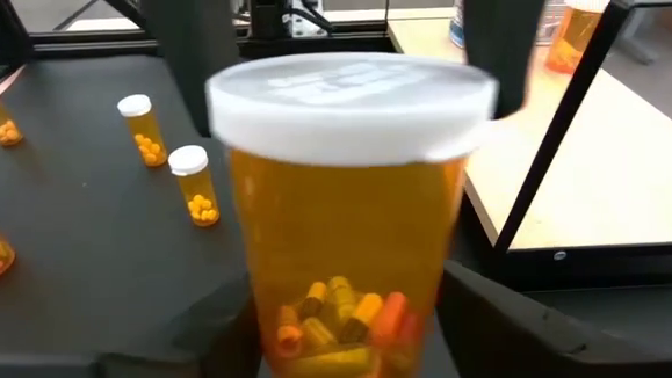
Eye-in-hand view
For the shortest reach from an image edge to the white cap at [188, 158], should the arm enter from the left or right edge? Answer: left
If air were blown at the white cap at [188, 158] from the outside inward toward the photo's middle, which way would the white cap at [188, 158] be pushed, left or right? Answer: right
